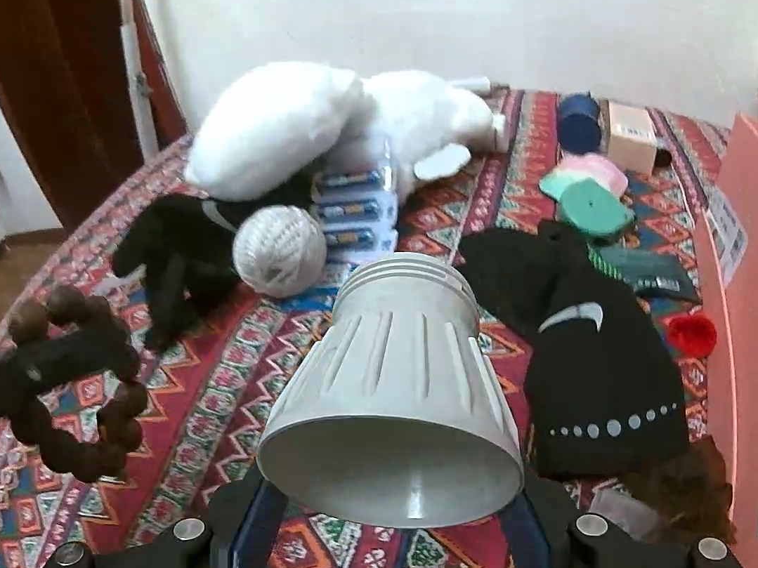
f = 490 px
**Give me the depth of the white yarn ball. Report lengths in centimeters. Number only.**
28.6

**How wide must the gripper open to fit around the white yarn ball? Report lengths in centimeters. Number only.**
5.9

